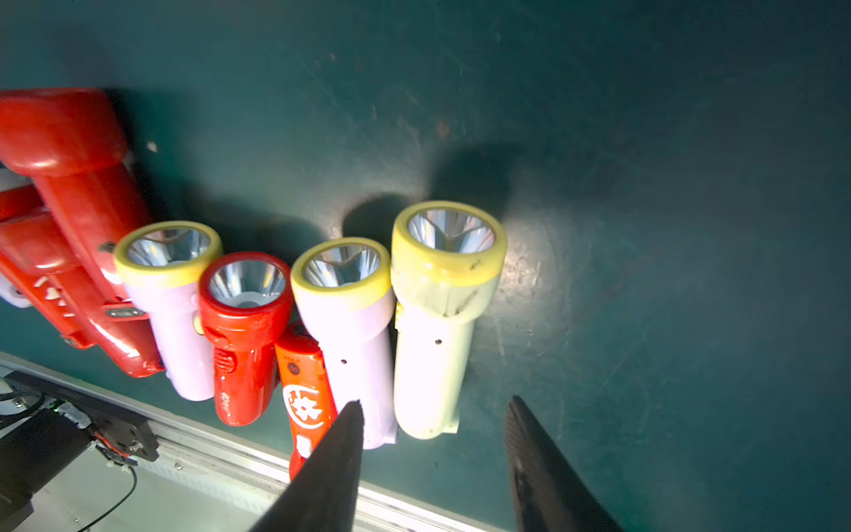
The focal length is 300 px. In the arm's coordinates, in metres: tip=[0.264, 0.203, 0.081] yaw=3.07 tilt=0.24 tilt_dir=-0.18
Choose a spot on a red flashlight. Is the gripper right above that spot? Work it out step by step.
Red flashlight: at (243, 285)
Spot straight below the gripper: (458, 339)
Offset right in the picture ≈ -0.119 m
Offset up in the picture ≈ 0.005 m
Picture right, in the arm's axes = (cos(yaw), sin(yaw)) = (cos(3.07), sin(3.07)) = (-0.997, 0.072)
Picture up, in the arm's axes = (-sin(yaw), cos(yaw)) = (-0.072, -0.997)
Move = offset right × picture right + offset up × picture up = -0.119 × (-0.997, 0.072) + 0.005 × (-0.072, -0.997) = (0.118, -0.014) m
Target = tip + move = (0.264, 0.203) + (0.118, -0.014) = (0.382, 0.189) m
Distance to move = √(0.118² + (-0.014)²) = 0.119 m
Lined up (within 0.02 m)? 0.119 ≥ 0.02, so no
